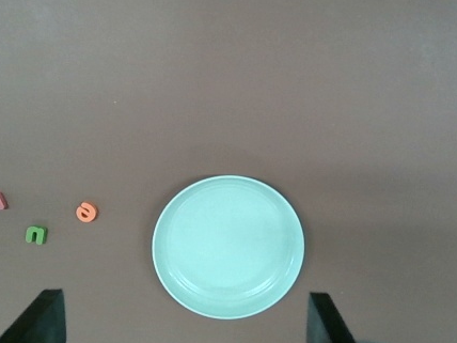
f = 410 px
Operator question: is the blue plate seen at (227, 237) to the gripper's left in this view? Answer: No.
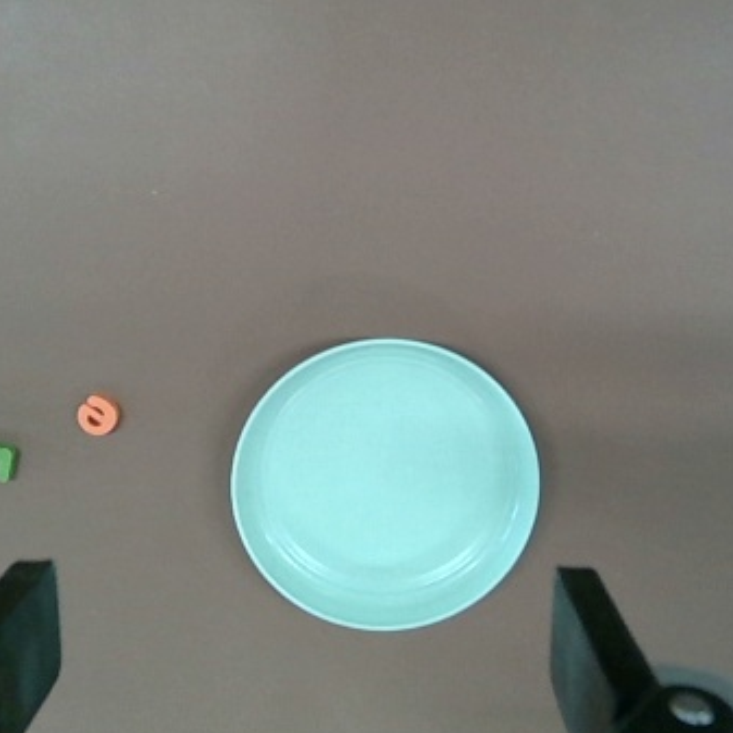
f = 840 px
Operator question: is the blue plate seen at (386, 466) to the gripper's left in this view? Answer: No.
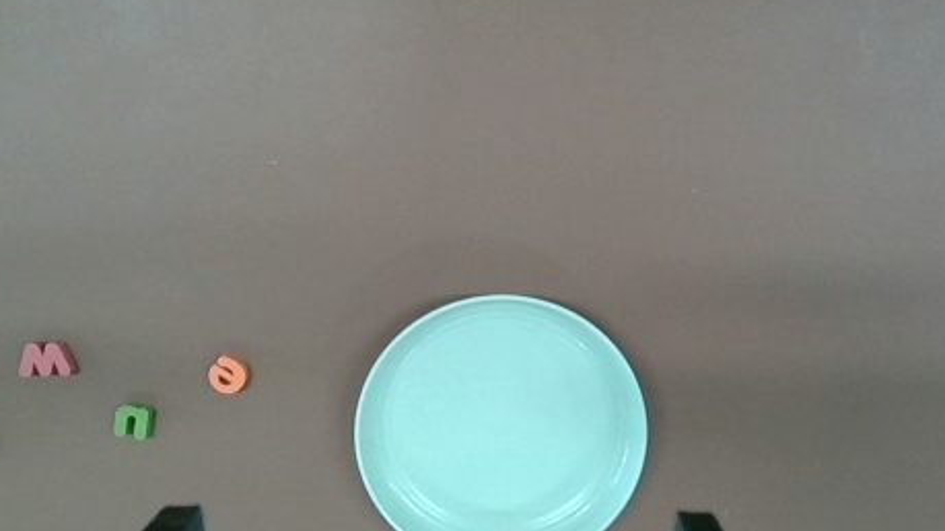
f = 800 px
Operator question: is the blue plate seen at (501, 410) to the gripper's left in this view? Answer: No.
